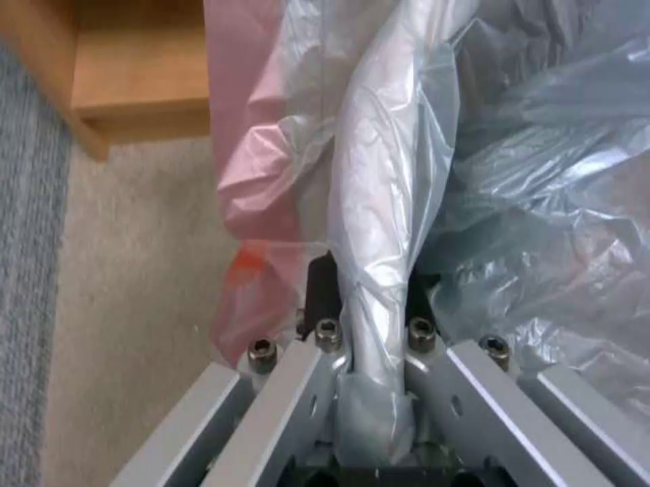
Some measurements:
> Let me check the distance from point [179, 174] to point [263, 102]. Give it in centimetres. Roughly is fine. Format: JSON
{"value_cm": 27}
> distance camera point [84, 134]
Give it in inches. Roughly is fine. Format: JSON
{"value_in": 14}
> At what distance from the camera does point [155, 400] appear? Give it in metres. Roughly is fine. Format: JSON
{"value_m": 0.32}
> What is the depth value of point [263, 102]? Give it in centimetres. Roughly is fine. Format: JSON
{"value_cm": 16}
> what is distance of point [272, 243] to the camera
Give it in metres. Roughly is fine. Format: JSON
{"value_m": 0.17}
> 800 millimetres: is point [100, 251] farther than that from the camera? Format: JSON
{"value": false}
